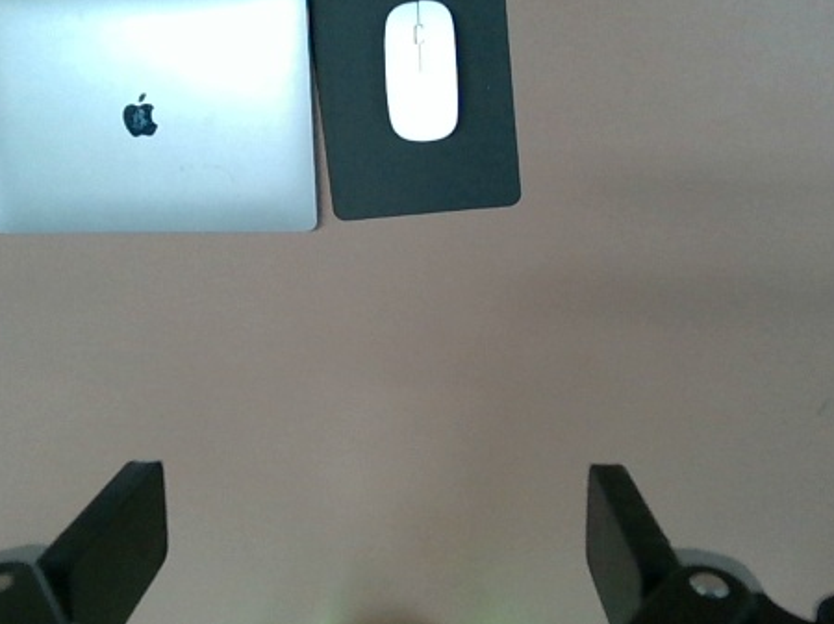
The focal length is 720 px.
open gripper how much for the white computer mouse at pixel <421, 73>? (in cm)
~5.8 centimetres
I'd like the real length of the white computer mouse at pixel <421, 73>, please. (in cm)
~11.4 centimetres
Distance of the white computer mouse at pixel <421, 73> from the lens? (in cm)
~59.2 centimetres
